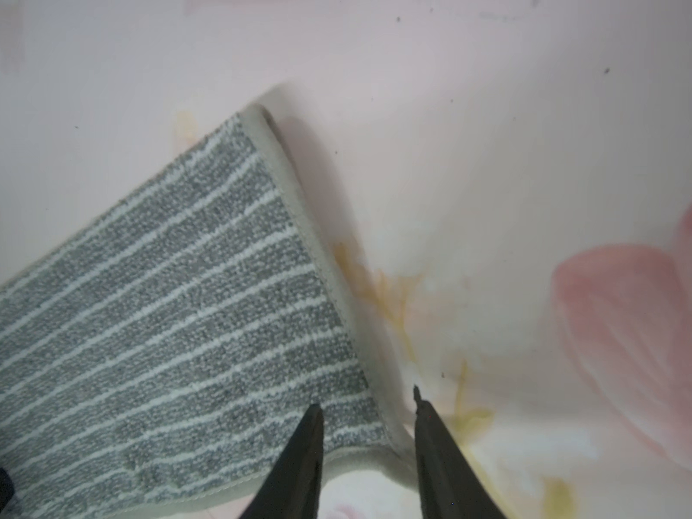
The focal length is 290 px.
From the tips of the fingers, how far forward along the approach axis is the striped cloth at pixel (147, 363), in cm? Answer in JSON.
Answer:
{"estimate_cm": 3.4}
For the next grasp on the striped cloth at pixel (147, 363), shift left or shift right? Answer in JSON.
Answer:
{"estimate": "left"}
